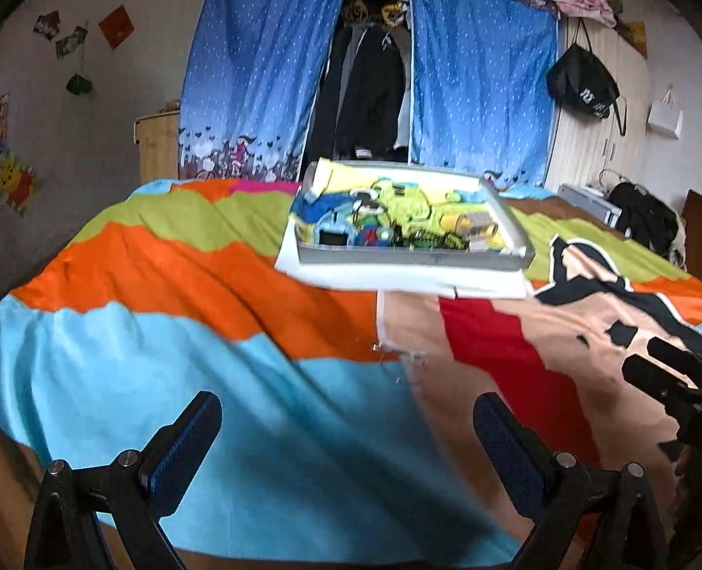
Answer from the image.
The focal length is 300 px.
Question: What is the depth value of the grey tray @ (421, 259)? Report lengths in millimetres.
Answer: Close to 383 millimetres.

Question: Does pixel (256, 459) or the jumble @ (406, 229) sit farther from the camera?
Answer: The jumble @ (406, 229), by depth.

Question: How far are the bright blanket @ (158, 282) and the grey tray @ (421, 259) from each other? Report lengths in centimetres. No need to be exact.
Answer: Approximately 33 centimetres.

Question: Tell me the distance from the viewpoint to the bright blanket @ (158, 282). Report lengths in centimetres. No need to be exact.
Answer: Around 29 centimetres.

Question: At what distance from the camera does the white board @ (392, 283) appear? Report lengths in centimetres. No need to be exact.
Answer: Around 38 centimetres.

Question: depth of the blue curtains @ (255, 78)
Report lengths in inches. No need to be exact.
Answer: The depth is 38 inches.

